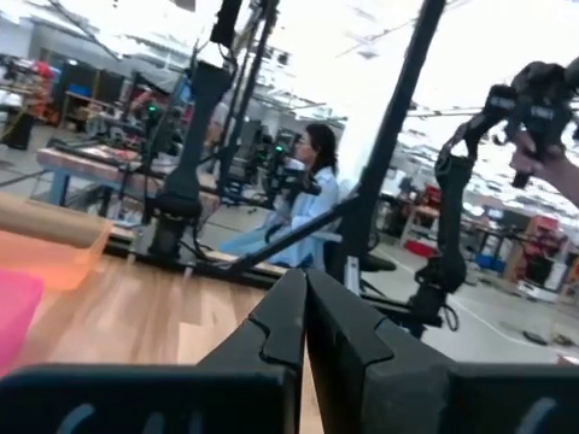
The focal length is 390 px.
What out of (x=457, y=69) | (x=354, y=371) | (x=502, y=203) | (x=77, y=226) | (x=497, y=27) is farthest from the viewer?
(x=502, y=203)

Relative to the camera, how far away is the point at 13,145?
15.736 ft

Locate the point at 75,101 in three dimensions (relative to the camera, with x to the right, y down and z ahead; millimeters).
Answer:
(-2598, -1396, 4625)

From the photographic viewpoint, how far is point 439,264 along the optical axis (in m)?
0.87

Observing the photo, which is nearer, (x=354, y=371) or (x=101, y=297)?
(x=354, y=371)

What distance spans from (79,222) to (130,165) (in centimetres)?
127.6

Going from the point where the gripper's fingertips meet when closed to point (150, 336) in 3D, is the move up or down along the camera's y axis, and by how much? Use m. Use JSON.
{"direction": "down", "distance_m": 0.135}

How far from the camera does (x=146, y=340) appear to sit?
48.5cm

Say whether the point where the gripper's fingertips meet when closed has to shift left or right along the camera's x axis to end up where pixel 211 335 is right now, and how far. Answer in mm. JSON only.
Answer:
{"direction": "left", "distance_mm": 117}

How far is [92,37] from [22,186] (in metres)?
1.97

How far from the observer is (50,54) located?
4.49 metres

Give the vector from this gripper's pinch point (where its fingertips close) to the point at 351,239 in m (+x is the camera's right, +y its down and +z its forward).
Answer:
(0.121, 0.026, 0.703)

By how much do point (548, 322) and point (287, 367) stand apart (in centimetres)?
551.7

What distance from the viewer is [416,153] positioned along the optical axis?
4.51 metres

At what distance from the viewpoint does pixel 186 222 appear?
2.471 feet

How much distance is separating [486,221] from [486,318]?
1.17 metres

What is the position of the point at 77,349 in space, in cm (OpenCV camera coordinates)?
(-23.6, 14.7, 42.3)

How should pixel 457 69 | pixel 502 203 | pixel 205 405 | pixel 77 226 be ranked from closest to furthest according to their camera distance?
1. pixel 205 405
2. pixel 77 226
3. pixel 457 69
4. pixel 502 203

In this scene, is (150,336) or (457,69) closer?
(150,336)

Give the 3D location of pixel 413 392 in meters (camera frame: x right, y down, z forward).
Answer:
(0.015, 0.021, 0.047)

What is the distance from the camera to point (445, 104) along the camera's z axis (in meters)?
4.46

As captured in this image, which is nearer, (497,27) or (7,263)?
(7,263)

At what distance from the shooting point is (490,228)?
465.1 centimetres

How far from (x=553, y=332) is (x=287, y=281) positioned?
5197mm

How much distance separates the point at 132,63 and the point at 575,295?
573.9cm

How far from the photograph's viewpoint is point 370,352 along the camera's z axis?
2.47 inches

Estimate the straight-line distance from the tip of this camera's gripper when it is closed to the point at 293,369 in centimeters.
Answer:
5.4
